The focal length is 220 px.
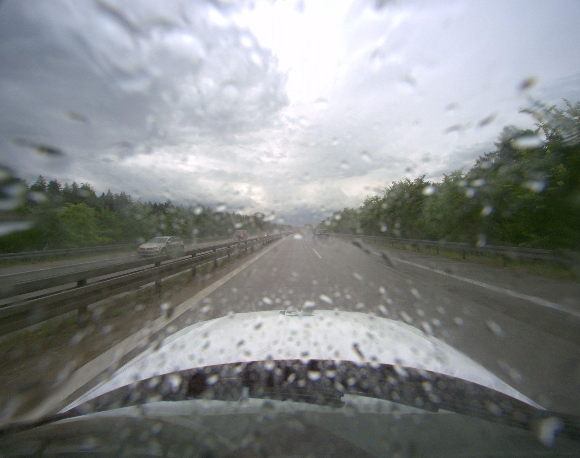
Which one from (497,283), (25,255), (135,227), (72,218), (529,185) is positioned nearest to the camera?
(497,283)

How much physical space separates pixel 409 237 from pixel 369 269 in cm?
1749

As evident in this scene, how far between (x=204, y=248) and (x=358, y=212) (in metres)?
33.6

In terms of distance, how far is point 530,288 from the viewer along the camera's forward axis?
523 centimetres

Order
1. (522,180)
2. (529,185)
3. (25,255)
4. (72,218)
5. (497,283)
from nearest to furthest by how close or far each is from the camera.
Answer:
1. (497,283)
2. (529,185)
3. (522,180)
4. (25,255)
5. (72,218)

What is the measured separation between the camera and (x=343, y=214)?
2061 inches

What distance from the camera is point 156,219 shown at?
97.4 ft

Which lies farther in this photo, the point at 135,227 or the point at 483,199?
the point at 135,227

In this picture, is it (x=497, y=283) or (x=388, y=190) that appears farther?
(x=388, y=190)

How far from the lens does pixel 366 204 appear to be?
3042 centimetres

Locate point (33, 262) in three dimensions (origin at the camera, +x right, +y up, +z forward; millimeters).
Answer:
(-15822, -2101, 13151)

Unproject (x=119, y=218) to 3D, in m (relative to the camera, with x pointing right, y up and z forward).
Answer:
(-19.64, 0.99, 24.39)

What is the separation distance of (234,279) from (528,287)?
7.76 metres

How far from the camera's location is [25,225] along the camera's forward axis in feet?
50.5

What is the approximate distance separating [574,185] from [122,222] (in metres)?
34.3

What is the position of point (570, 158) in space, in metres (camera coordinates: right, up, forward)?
(11.02, 2.71, 8.64)

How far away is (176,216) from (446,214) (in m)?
35.2

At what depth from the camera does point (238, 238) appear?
141 ft

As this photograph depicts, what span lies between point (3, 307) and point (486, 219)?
1746 cm

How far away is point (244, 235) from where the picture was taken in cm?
4342

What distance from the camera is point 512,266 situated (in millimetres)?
7871

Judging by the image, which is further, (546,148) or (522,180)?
(522,180)

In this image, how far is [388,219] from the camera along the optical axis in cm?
2530
